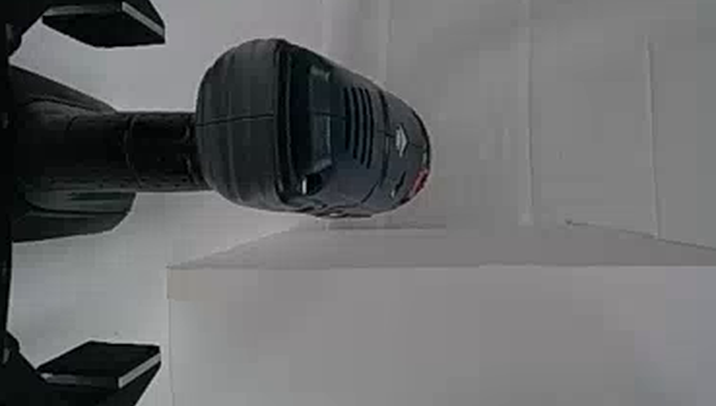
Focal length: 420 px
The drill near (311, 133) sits 3.6 in from the camera.
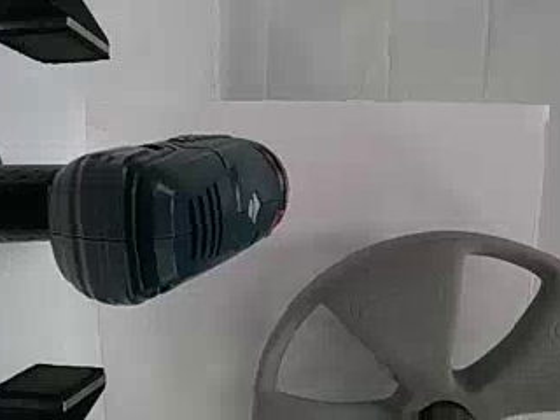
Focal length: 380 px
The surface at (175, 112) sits 13.1 in from the camera.
